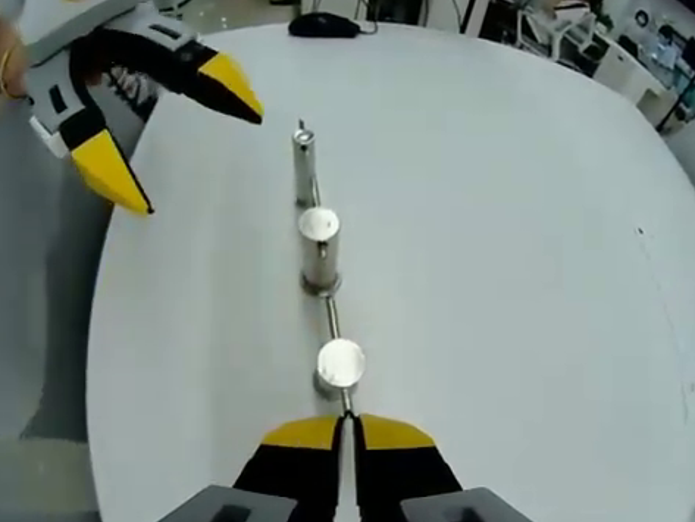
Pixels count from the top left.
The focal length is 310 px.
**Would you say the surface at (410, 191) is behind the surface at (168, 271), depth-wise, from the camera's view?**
Yes.

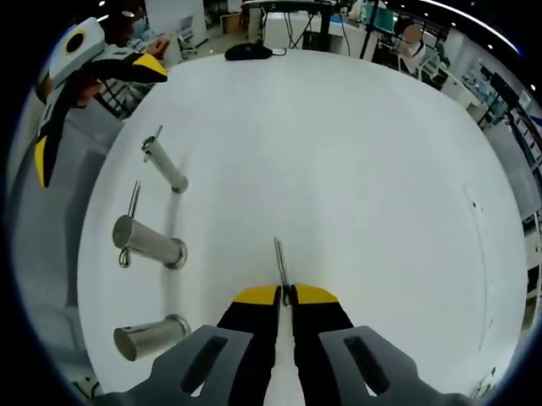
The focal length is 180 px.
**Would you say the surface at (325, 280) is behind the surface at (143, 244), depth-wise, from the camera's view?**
Yes.

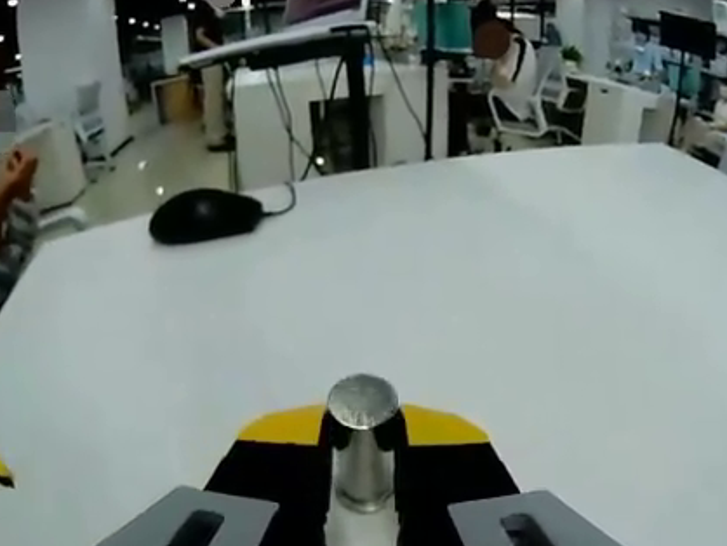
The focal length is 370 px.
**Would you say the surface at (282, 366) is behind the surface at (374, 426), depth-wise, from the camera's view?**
Yes.

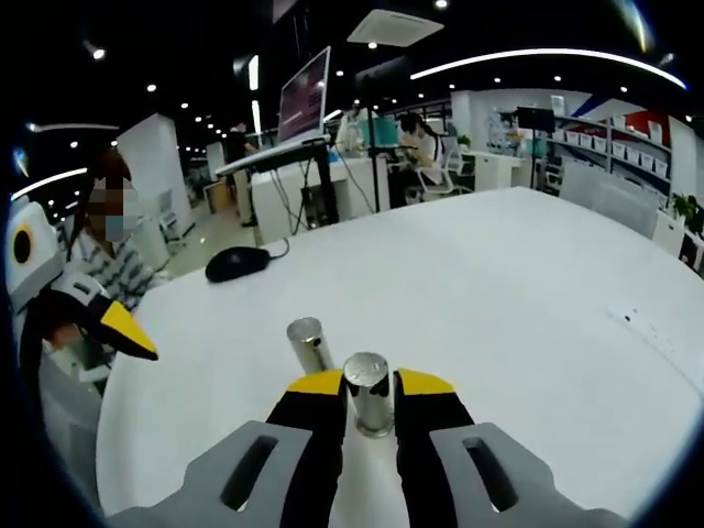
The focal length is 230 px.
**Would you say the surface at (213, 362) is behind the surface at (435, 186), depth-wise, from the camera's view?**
No.

